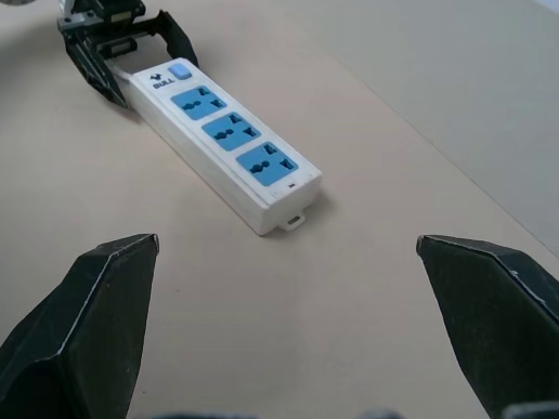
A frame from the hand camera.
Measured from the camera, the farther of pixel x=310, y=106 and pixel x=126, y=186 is pixel x=310, y=106.
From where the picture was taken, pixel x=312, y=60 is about 46.2cm away.
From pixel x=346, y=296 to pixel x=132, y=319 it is 21.4cm.
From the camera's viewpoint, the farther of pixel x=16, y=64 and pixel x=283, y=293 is pixel x=16, y=64.
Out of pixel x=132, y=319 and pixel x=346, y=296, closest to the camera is pixel x=132, y=319.
